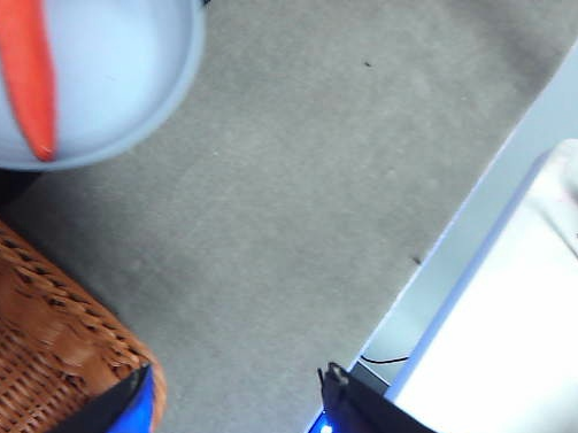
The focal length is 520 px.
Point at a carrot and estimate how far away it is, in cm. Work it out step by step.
Location: (17, 20)
Edge pixels: (5, 82), (53, 74)
Size in pixels = √((53 - 5)² + (82 - 74)²) = 49 px
Physical size ≈ 3.1 cm
Depth = focal length · physical size / size in pixels = 520 · 3.1 / 49 = 32.9 cm
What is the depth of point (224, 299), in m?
0.357
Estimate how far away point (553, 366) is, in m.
0.387
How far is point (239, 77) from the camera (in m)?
0.395
